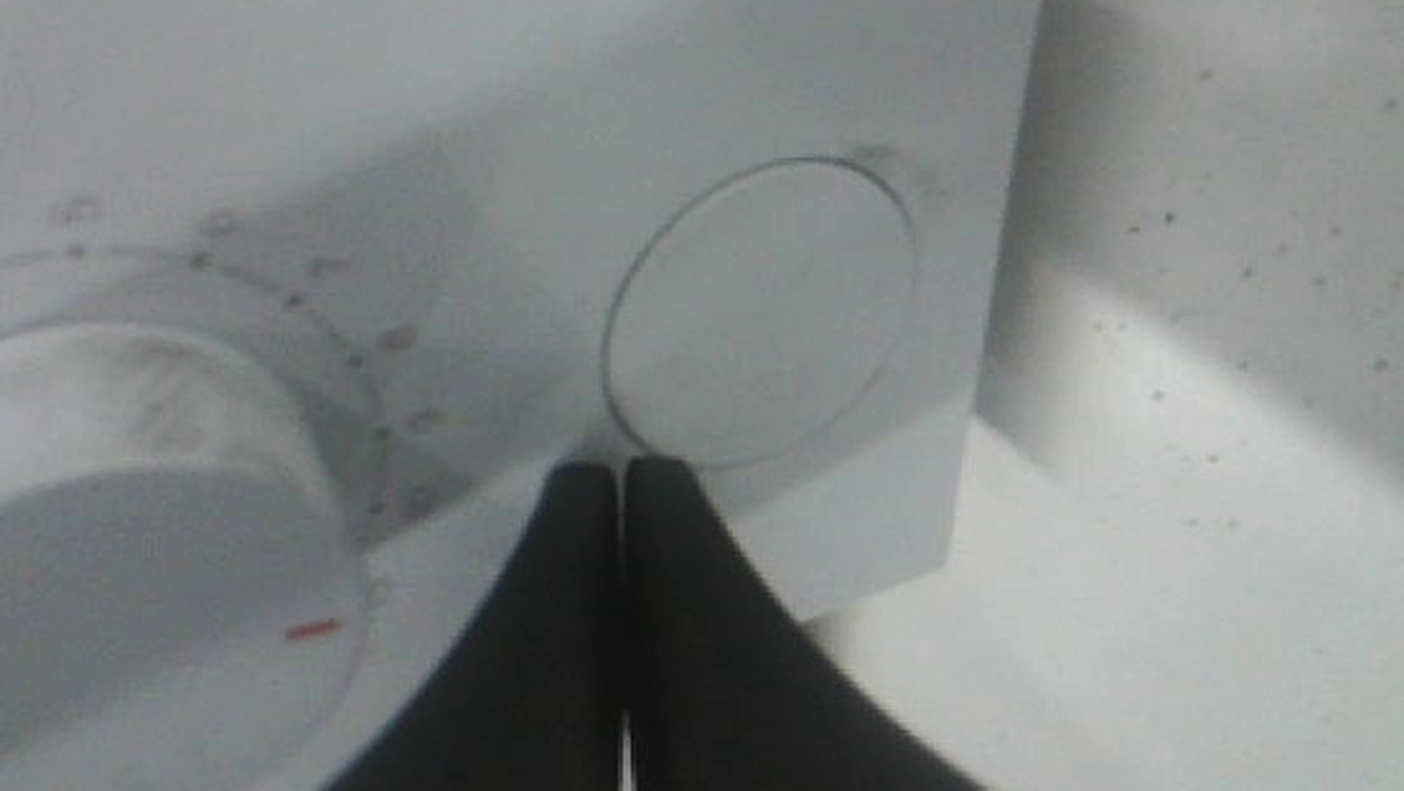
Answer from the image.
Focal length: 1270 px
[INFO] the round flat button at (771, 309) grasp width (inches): 1.3
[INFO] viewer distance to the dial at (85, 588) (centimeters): 8.4
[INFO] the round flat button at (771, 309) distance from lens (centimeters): 12.2
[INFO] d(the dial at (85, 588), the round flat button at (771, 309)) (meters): 0.065
